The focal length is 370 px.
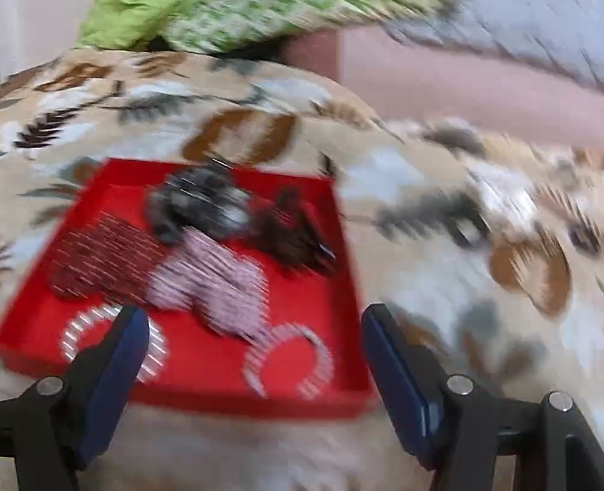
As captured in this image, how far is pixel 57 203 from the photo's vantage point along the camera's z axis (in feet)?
1.046

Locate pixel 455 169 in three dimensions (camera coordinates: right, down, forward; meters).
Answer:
(0.221, -0.103, 0.491)

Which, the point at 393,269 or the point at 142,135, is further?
the point at 142,135

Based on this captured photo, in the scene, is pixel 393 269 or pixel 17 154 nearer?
pixel 393 269

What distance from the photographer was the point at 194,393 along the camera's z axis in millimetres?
189

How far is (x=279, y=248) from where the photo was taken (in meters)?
0.304

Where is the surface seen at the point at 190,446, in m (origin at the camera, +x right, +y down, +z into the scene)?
(-0.058, 0.115, 0.181)

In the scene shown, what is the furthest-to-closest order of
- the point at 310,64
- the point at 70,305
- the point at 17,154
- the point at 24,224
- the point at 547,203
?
the point at 310,64 > the point at 547,203 > the point at 17,154 > the point at 24,224 > the point at 70,305

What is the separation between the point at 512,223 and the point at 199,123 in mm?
402

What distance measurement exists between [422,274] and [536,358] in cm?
13.5

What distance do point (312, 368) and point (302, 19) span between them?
0.534 metres

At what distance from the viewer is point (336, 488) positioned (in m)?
0.178

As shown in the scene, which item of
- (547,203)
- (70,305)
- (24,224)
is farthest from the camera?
(547,203)

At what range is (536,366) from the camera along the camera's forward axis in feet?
0.836

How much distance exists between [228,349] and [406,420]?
0.180 m

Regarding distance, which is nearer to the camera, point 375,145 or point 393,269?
point 393,269

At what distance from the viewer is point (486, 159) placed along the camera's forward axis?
21.14 inches

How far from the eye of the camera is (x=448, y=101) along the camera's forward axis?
57.1cm

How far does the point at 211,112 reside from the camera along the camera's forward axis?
17.57 inches

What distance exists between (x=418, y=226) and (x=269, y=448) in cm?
28.0

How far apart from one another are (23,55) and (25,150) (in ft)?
2.458

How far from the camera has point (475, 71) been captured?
556 mm

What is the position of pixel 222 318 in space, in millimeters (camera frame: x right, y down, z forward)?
(-51, 49, 238)
